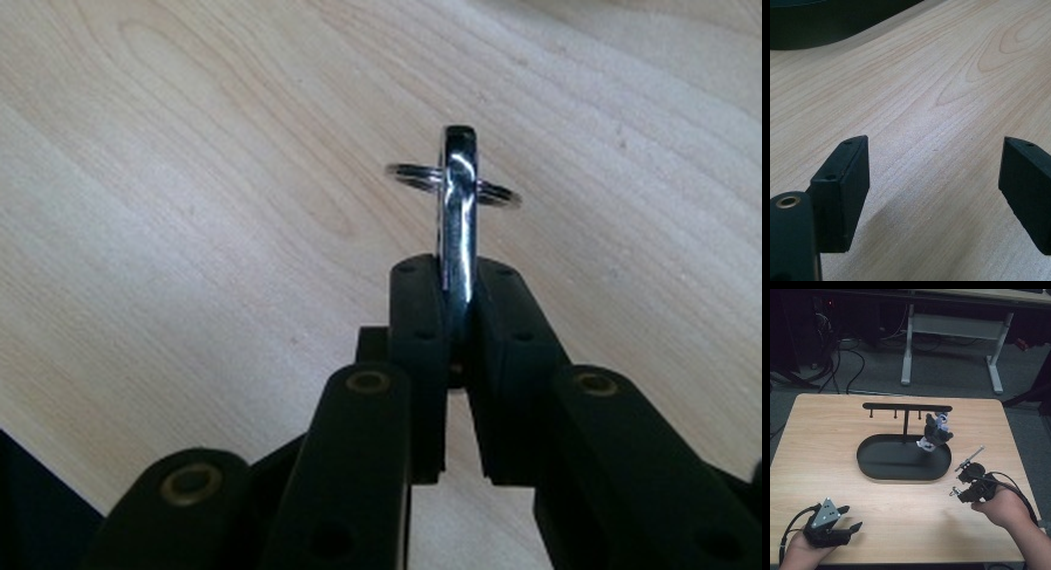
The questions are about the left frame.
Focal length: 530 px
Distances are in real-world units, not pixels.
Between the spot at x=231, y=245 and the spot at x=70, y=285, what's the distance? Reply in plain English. The distance from the spot at x=231, y=245 to the spot at x=70, y=285 is 0.059 meters.
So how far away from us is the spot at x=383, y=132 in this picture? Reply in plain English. Along the camera's viewing axis, the spot at x=383, y=132 is 0.172 meters out.
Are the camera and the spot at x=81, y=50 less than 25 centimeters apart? Yes.
